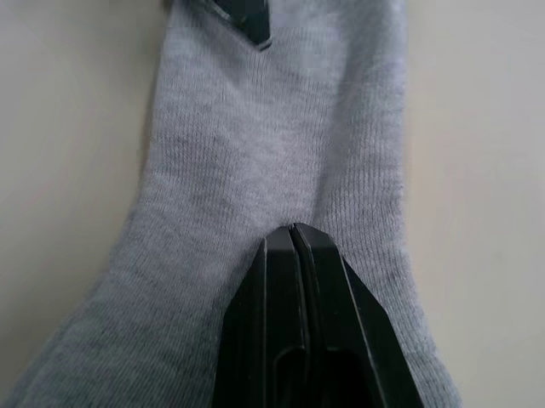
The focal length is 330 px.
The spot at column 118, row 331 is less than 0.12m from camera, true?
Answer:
yes
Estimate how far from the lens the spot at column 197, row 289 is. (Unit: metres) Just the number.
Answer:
0.082
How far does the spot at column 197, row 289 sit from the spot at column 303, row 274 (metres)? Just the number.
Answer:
0.029
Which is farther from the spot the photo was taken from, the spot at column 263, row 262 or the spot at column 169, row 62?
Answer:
spot at column 169, row 62
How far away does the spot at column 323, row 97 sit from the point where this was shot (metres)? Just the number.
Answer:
0.115
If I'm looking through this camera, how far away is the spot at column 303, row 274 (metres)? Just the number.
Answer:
0.069
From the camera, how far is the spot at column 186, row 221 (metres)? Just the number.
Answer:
0.089
